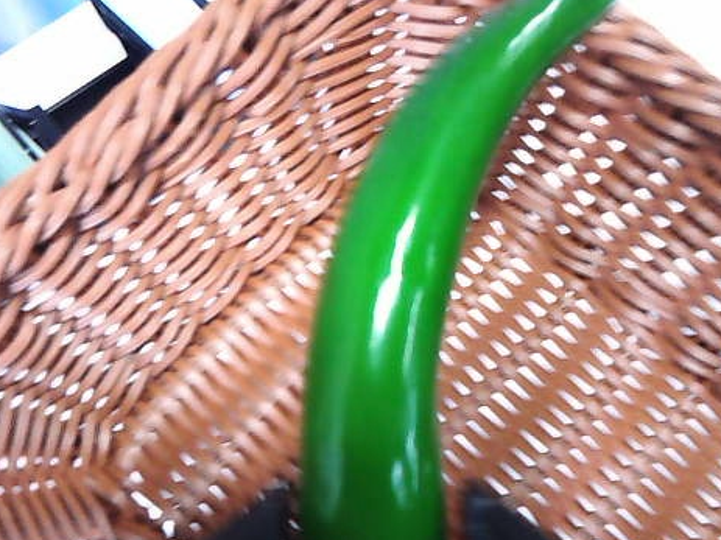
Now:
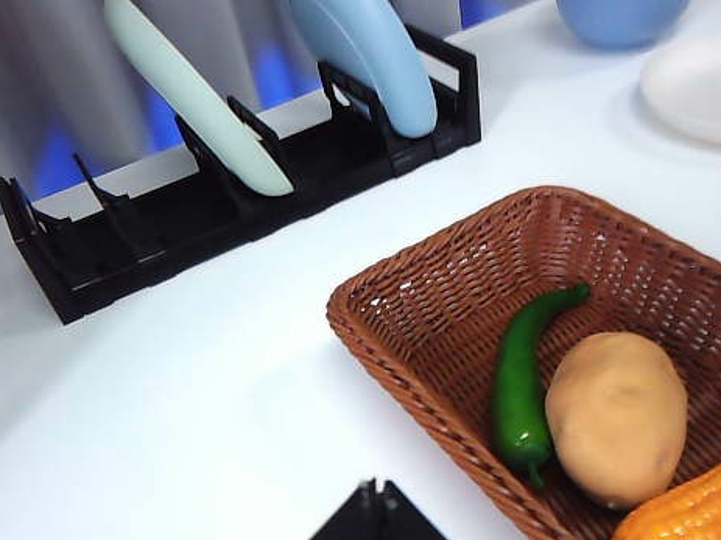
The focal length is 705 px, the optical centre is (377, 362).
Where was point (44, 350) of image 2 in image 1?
out of view
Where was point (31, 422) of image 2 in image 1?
out of view
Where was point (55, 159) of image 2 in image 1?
out of view
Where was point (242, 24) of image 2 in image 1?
out of view
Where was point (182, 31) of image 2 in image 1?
out of view
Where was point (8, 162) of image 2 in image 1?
out of view
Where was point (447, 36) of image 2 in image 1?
out of view
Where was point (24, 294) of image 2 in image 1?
out of view
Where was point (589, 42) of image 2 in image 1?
out of view
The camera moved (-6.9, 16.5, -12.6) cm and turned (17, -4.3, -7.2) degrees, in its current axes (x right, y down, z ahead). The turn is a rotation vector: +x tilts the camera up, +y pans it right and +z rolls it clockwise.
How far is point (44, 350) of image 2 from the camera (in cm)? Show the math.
Same point in image 1: out of view, so can't triangulate
Estimated depth ≈ 54.6 cm
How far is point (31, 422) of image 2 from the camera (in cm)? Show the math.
Same point in image 1: out of view, so can't triangulate
Estimated depth ≈ 49.1 cm
